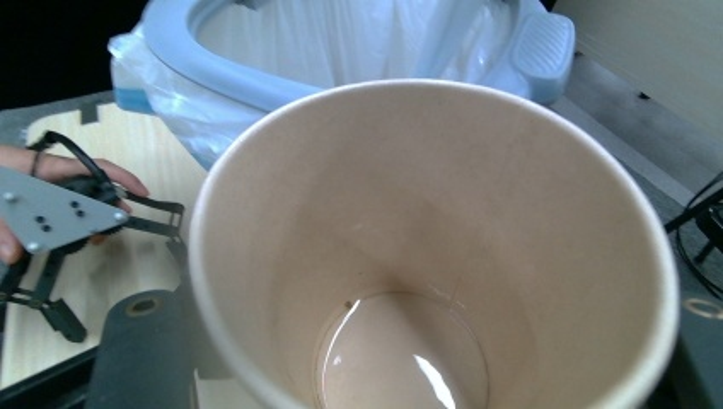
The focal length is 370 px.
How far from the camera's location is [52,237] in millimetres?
257

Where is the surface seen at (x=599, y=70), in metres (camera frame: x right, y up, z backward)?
(1.263, 0.707, -1.949)

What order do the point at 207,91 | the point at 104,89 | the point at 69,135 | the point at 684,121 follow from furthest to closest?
the point at 684,121 → the point at 104,89 → the point at 69,135 → the point at 207,91

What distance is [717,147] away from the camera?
1.626 metres

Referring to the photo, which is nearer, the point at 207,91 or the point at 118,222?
the point at 207,91

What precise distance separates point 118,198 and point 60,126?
287mm

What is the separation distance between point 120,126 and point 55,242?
28.9 cm

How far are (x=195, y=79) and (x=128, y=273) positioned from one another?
0.282m

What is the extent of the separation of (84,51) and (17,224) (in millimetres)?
1294

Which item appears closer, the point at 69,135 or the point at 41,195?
the point at 41,195

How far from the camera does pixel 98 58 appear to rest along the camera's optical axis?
124.8 cm

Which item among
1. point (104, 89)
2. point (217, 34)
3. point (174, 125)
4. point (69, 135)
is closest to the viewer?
point (174, 125)

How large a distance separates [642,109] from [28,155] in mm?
2230

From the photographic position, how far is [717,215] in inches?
33.08

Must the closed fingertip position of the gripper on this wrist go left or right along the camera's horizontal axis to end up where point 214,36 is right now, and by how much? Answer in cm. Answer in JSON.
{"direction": "left", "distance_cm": 9.3}

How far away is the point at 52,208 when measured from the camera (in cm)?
25.6

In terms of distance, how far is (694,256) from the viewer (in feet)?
4.138

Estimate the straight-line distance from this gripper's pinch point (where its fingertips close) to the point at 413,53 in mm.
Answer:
225

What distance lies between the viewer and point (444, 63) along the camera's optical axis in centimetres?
28.0

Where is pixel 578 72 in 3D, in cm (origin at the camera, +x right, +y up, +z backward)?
(114.3, 69.1, -193.1)

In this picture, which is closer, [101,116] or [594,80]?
[101,116]

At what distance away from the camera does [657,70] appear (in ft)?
4.586

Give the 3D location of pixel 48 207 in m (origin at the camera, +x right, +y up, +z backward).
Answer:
(-0.216, -0.002, -0.255)

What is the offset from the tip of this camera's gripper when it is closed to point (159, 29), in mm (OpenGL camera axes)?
(-106, 91, -65)

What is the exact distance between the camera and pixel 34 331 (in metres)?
0.323

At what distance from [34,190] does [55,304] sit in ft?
0.358

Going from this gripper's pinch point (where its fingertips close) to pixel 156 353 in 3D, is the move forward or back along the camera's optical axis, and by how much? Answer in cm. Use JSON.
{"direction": "back", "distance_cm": 5.7}
